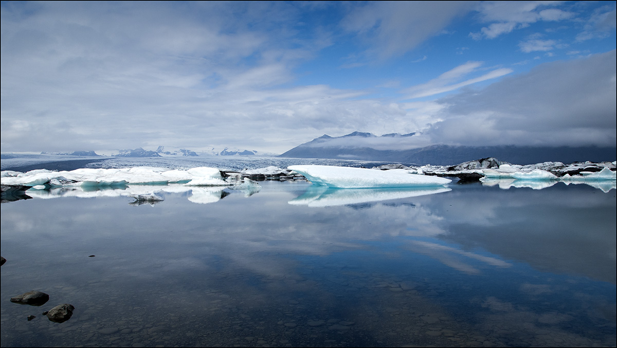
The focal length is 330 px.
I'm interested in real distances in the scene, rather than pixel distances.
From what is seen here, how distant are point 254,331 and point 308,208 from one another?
6.31 metres

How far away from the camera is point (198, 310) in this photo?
7.94 feet

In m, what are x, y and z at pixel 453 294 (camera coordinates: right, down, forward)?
(1.17, 0.97, 2.67)

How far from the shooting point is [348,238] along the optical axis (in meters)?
4.84

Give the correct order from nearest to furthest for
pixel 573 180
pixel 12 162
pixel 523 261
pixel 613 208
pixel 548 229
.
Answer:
pixel 523 261, pixel 548 229, pixel 613 208, pixel 573 180, pixel 12 162

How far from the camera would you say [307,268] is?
11.2ft

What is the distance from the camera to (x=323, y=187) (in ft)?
63.0

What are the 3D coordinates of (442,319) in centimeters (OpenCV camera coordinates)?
(90, 98, 224)

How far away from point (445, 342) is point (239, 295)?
1554 millimetres

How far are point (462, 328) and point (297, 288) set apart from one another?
130 cm

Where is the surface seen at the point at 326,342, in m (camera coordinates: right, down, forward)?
(0.11, 1.00, 1.99)

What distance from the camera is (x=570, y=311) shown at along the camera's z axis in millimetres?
2340

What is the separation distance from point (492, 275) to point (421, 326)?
1.38 metres

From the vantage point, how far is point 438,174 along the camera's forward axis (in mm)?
33062

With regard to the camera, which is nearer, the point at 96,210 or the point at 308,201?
the point at 96,210

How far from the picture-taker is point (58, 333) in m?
2.11

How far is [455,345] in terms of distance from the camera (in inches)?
76.2

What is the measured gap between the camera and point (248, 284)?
2.94 meters

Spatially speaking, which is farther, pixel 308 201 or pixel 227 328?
pixel 308 201

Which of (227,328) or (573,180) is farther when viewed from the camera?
(573,180)

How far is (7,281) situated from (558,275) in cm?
507

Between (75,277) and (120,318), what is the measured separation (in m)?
1.26

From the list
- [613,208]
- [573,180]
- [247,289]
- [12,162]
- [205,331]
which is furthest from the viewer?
[12,162]
